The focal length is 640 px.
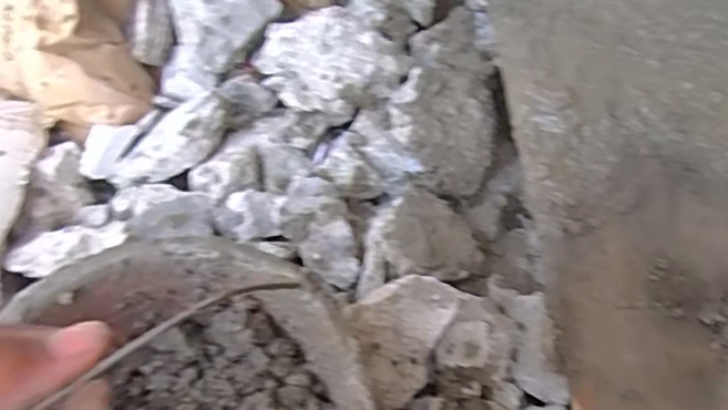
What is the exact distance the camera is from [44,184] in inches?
28.38

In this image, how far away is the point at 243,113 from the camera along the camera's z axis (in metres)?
0.777

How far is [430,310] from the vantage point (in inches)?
22.04

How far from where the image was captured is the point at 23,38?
2.318 feet

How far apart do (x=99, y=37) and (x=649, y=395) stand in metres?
0.675

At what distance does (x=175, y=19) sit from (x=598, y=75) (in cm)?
47.9

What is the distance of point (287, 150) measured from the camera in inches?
28.23

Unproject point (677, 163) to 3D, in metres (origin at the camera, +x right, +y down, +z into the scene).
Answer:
(0.308, -0.041, 0.613)

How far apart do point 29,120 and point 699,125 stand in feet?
2.442

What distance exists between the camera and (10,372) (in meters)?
0.177

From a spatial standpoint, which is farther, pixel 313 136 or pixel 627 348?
pixel 313 136

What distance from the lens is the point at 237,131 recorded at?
0.770 m

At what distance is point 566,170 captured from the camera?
23.78 inches

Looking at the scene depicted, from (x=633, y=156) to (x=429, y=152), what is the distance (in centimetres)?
20.1

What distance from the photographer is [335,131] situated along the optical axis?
0.752 m

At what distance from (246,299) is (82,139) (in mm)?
463

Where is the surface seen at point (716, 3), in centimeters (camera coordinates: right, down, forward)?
(37.1, -21.2, 64.7)

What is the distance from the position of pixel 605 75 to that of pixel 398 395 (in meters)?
0.366

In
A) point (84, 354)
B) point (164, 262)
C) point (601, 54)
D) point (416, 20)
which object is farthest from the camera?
point (416, 20)

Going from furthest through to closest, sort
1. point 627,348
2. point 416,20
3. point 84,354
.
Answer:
point 416,20 → point 627,348 → point 84,354

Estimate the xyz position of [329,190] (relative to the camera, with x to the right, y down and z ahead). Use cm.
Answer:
(-3.4, -1.6, 66.5)

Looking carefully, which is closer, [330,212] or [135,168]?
[330,212]

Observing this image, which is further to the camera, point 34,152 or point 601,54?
point 34,152
